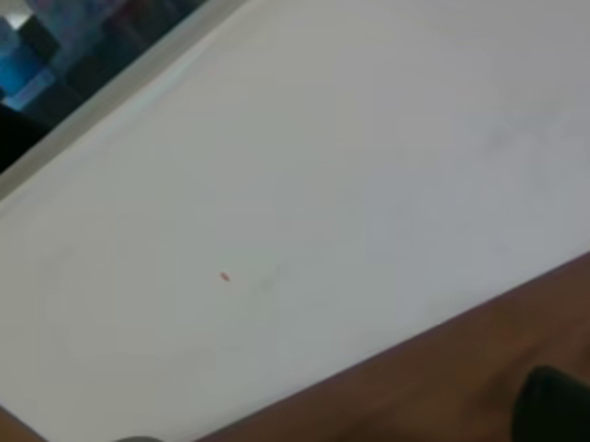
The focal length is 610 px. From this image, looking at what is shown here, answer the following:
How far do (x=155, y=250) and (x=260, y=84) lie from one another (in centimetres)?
19.6

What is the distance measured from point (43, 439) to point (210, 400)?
0.723ft

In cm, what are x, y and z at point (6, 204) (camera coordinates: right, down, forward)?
(-27.4, -1.5, 54.8)

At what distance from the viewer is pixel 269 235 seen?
56.7 centimetres

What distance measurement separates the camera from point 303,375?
66.4 centimetres

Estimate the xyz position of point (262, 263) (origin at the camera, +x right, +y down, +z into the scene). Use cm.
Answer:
(-3.3, 4.1, 58.5)

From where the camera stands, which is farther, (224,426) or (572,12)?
(224,426)

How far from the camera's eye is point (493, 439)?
50.3 centimetres

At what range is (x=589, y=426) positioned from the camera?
0.270 feet

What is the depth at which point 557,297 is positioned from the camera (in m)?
0.56

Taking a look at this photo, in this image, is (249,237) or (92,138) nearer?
(92,138)

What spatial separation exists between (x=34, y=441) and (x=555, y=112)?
657 mm

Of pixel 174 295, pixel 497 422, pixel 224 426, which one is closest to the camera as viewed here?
pixel 497 422

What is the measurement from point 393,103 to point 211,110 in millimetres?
148

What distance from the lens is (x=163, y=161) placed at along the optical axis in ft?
1.72

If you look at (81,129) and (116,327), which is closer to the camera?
(81,129)

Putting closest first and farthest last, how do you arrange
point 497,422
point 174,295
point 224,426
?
point 497,422, point 174,295, point 224,426

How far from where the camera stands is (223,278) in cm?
59.4

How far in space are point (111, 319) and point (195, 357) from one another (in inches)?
3.87

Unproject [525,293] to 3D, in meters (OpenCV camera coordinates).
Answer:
(0.207, 0.065, 0.585)

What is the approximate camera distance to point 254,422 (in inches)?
26.82

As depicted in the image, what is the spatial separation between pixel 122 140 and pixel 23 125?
119 millimetres

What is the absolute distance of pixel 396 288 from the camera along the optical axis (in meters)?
0.60
